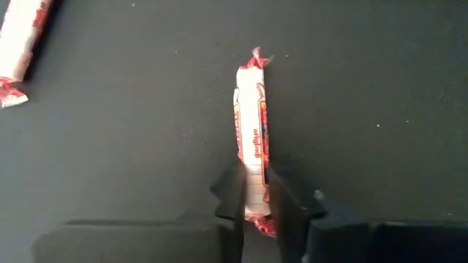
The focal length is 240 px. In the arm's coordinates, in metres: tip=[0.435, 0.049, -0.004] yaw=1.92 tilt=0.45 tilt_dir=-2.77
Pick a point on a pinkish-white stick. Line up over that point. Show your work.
Pinkish-white stick: pixel (251, 149)
Going straight down, the gripper lands at: (257, 175)
Offset right in the picture ~ -0.003 m
Offset up in the picture ~ 0.012 m
Picture right, in the arm's axes = (cos(yaw), sin(yaw)) = (cos(1.92), sin(1.92)) = (-0.342, 0.940)
Picture up, in the arm's axes = (-sin(yaw), cos(yaw)) = (-0.940, -0.342)
Move = offset right * picture right + offset up * picture up = -0.003 * (-0.342, 0.940) + 0.012 * (-0.940, -0.342) = (-0.010, -0.007) m
Target = tip + move = (0.435, 0.049) + (-0.010, -0.007) = (0.425, 0.042) m
Length of the move = sqrt((-0.010)**2 + (-0.007)**2) = 0.012 m
Lined up already (within 0.02 m)? 0.012 < 0.02, so yes
